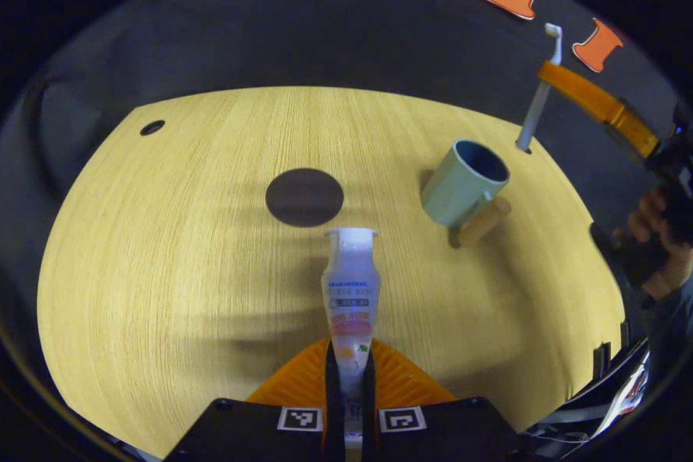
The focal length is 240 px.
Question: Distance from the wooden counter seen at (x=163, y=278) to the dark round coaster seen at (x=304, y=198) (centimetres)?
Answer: I get 18.1 centimeters.

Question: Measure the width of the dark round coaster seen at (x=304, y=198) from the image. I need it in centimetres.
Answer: I'd put it at 8.9 centimeters.

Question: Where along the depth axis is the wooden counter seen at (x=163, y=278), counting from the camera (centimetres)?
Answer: Maybe 18.7 centimeters.

